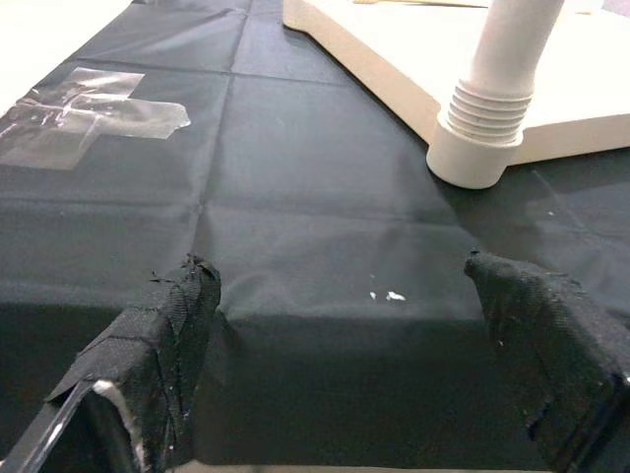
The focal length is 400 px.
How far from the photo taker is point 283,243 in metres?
0.192

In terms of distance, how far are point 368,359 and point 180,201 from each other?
122 mm

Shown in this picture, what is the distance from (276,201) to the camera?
0.216 m

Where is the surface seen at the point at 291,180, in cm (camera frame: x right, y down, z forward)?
(-1.5, -3.2, 23.2)

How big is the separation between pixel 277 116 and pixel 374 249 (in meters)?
0.145

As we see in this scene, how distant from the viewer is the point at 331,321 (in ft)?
0.546

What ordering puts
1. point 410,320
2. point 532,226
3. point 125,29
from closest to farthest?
point 410,320 < point 532,226 < point 125,29

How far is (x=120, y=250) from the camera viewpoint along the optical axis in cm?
17.7

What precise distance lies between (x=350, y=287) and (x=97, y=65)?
28.9 cm

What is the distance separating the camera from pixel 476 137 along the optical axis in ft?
0.711

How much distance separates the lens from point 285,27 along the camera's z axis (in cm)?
46.6

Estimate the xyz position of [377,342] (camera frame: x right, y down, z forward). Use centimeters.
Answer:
(2.5, 4.5, 16.8)

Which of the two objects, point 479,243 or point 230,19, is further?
point 230,19

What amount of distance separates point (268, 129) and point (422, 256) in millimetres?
144

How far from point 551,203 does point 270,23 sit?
1.277ft

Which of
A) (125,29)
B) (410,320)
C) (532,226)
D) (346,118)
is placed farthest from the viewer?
(125,29)

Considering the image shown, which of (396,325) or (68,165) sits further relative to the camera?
(68,165)

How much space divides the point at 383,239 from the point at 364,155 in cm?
8.2

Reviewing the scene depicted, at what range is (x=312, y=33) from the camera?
1.389ft

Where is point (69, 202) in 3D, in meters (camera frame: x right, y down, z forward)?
(-0.123, -0.017, 0.196)

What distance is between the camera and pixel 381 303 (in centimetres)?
17.0

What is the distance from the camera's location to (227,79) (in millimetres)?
330

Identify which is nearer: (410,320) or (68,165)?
(410,320)
